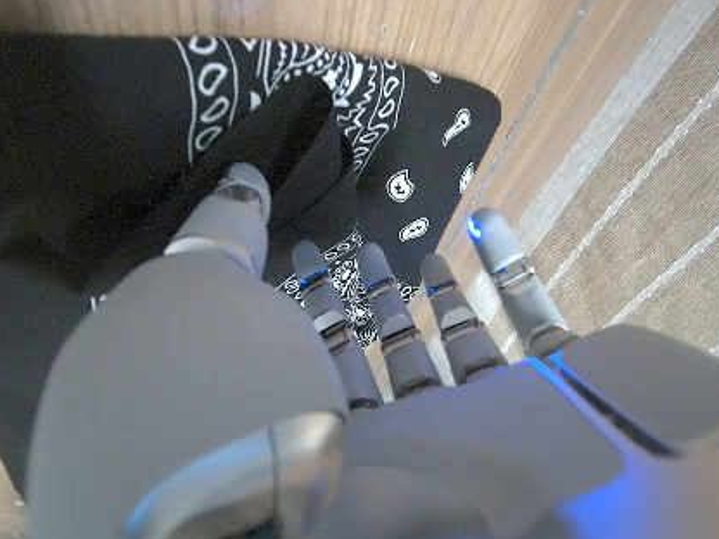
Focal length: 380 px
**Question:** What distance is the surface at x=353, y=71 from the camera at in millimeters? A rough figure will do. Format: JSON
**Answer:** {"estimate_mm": 161}

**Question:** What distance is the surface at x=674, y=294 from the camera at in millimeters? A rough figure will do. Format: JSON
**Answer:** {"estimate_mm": 574}

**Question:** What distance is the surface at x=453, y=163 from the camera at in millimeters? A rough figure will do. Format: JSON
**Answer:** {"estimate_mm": 250}

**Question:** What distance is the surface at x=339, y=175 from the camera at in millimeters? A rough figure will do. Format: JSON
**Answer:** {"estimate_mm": 186}

